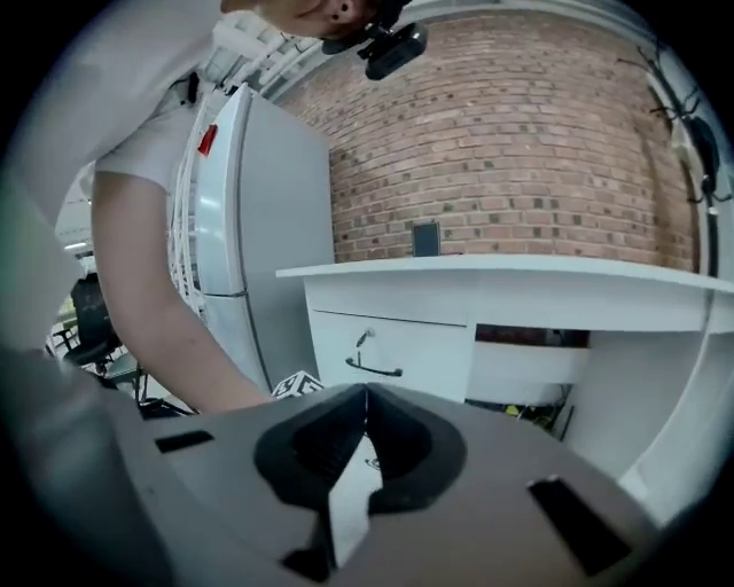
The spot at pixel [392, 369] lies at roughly 28.4 cm from the camera.
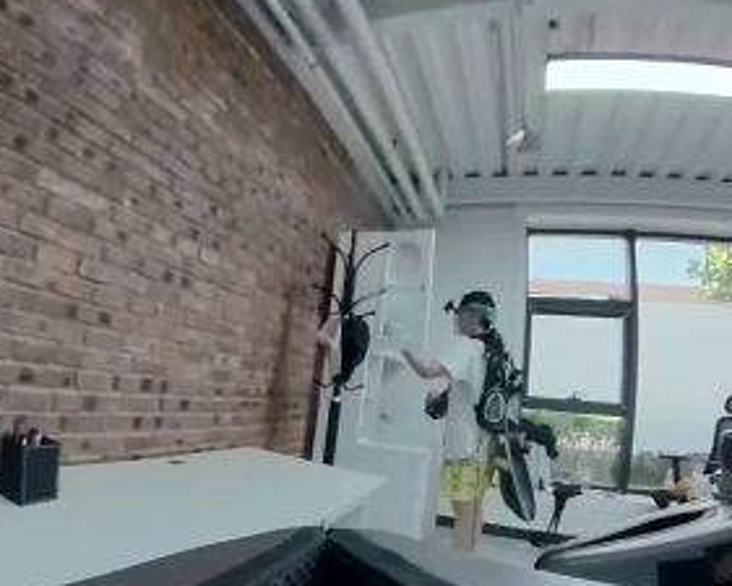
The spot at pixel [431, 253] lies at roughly 207.3 cm from the camera.
